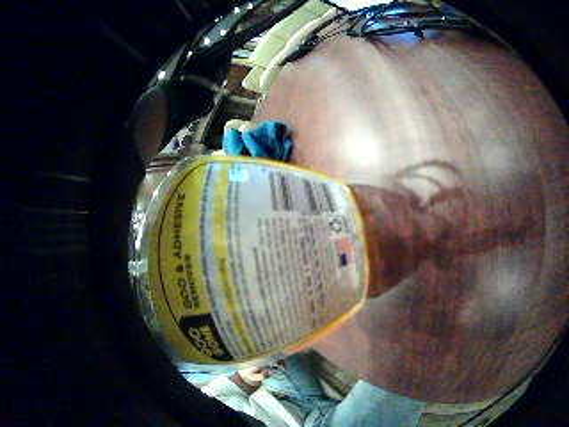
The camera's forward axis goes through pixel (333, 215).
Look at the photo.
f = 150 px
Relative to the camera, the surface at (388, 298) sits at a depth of 0.085 m.
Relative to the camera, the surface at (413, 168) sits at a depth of 0.075 m.
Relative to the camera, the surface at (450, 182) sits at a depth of 0.060 m.
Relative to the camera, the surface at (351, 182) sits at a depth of 0.110 m.
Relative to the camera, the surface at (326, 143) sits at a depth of 0.132 m.
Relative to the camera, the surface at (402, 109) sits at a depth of 0.076 m.
